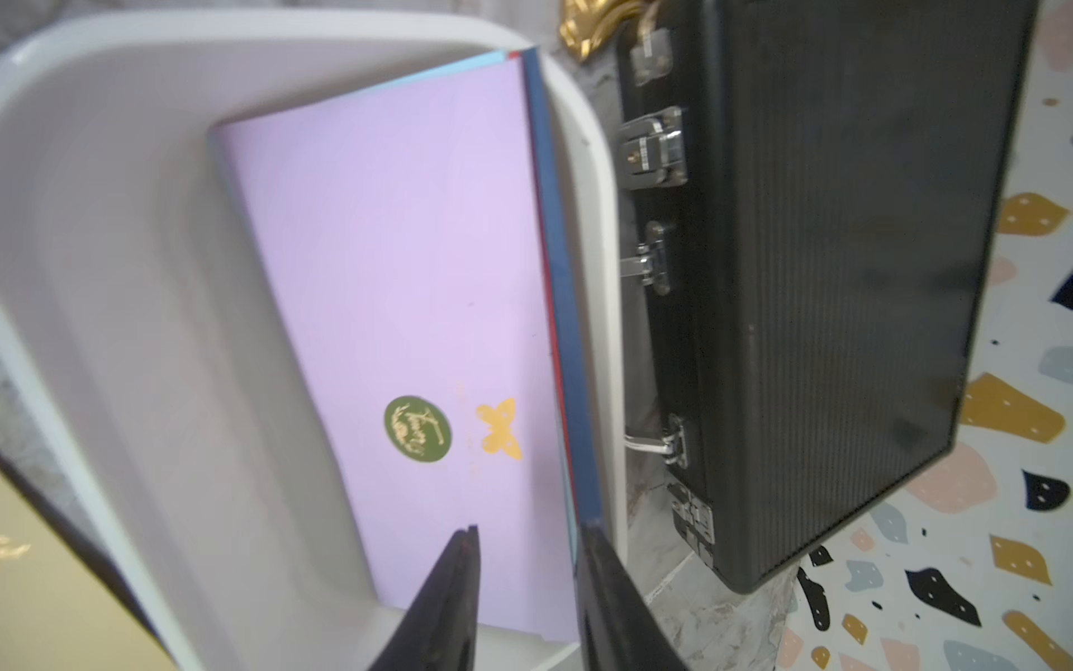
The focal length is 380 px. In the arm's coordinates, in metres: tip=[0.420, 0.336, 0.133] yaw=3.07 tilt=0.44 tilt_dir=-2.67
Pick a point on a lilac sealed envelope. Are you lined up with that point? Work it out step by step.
Lilac sealed envelope: pixel (394, 261)
Where the gripper would land: (478, 440)
Offset right in the picture ≈ -0.025 m
Offset up in the picture ≈ 0.062 m
Picture right, in the arm's axes = (cos(yaw), sin(yaw)) = (cos(3.07), sin(3.07)) = (-0.997, 0.072)
Picture up, in the arm's axes = (-sin(yaw), cos(yaw)) = (-0.072, -0.997)
Move = offset right × picture right + offset up × picture up = -0.025 × (-0.997, 0.072) + 0.062 × (-0.072, -0.997) = (0.020, -0.064) m
Target = tip + move = (0.420, 0.336) + (0.020, -0.064) = (0.440, 0.272) m
Distance to move = √(0.020² + (-0.064)²) = 0.067 m
Lined up (within 0.02 m)? 0.067 ≥ 0.02, so no
